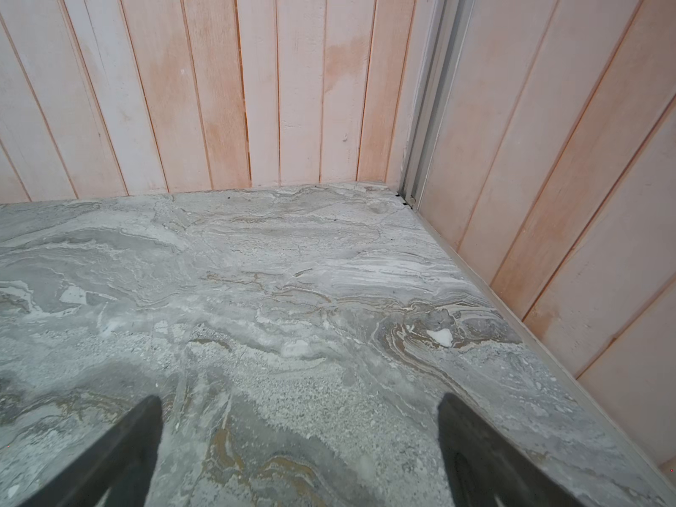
(1) What distance separates pixel <43, 365> from the camera? [cm]
Solution: 20.4 cm.
(2) Which of the two, pixel <614, 174> or pixel <113, 458>, is further from the camera?
Solution: Pixel <614, 174>.
(3) What depth would a depth sensor at the camera report for pixel <491, 323>? [cm]
Solution: 28.5 cm.
(4) Tell me whether pixel <183, 377> is closer to the camera than pixel <410, 31>.
Solution: Yes.
(5) depth of pixel <249, 422>
[cm]
Solution: 19.2 cm.
(6) How long would a straight line from pixel <614, 174> to pixel <43, 365> be? [cm]
Solution: 49.1 cm.
